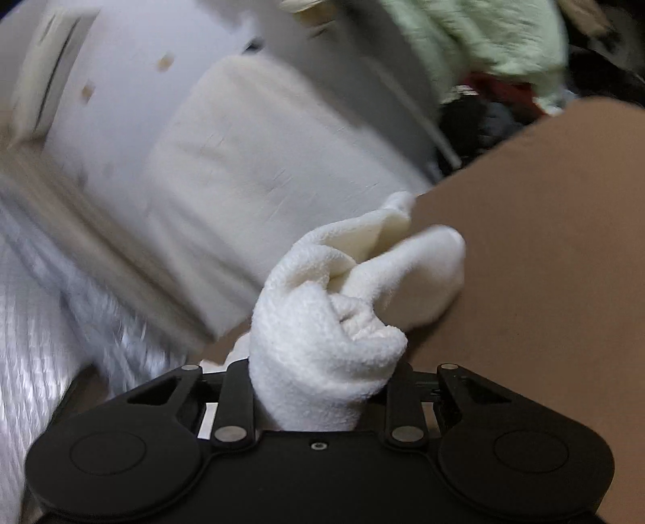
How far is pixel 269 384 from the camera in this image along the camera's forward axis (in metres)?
0.080

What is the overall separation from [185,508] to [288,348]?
49 mm

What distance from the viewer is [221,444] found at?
2.12 inches

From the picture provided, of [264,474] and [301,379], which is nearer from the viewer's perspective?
[264,474]

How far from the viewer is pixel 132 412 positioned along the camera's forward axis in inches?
2.29

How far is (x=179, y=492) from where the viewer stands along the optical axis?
0.126ft

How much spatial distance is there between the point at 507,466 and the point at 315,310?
61mm

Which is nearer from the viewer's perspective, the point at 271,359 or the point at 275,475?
the point at 275,475

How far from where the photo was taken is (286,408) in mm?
79

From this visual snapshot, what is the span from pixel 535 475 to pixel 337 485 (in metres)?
0.038

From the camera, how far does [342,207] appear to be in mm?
729

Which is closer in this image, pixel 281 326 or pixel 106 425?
pixel 106 425

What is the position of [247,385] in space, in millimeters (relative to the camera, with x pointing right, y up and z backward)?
(-20, -30, -81)

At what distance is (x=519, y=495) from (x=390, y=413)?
3.8cm

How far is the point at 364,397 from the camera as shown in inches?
3.08

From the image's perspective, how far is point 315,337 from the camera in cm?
7.7

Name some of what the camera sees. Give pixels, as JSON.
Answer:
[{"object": "pale green garment", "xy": [483, 36]}, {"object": "white cloth", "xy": [343, 306]}]

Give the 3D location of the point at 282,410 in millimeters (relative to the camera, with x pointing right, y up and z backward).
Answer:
(-10, -36, -80)
